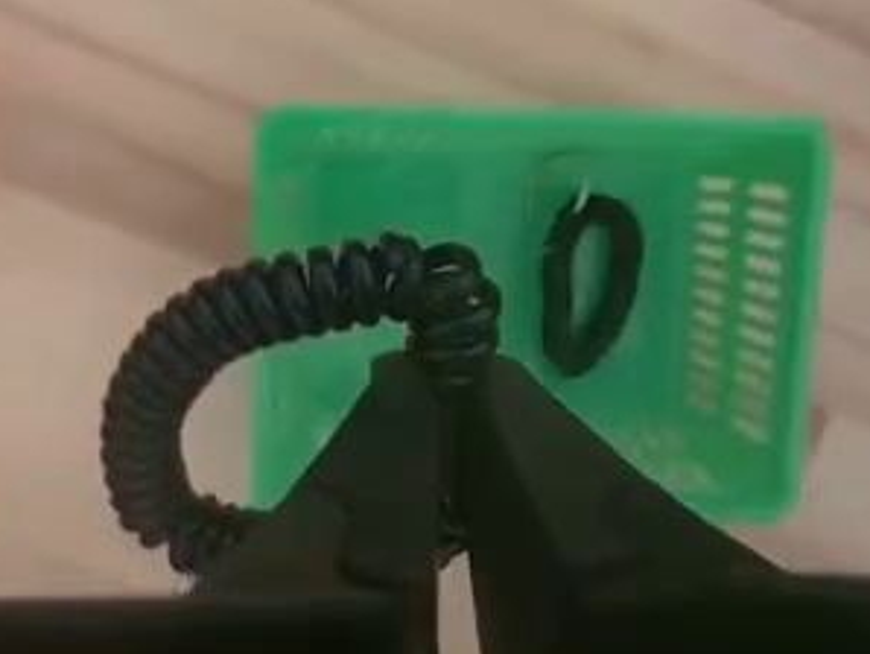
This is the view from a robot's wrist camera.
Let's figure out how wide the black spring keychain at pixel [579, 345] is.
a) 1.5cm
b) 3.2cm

b

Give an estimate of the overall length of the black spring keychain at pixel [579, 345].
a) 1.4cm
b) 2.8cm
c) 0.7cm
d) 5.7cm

d

